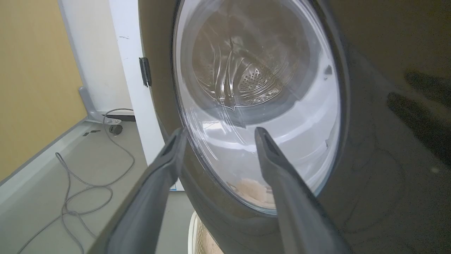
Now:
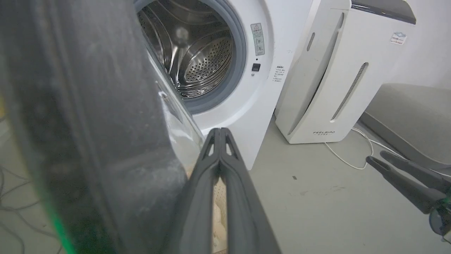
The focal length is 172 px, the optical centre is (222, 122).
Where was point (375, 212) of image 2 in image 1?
out of view
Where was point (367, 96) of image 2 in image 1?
out of view
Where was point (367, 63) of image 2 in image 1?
out of view
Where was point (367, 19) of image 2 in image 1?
out of view
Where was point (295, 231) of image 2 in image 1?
out of view
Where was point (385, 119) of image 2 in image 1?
out of view
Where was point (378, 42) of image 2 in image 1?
out of view
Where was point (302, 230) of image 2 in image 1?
out of view
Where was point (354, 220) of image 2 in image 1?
out of view
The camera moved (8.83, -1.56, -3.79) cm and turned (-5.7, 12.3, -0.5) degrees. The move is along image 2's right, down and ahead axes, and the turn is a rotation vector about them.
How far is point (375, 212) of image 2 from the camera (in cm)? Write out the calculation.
Same point in image 1: out of view, so can't triangulate
Depth: about 68.9 cm
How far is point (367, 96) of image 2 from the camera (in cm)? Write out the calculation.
Same point in image 1: out of view, so can't triangulate
Depth: about 81.0 cm
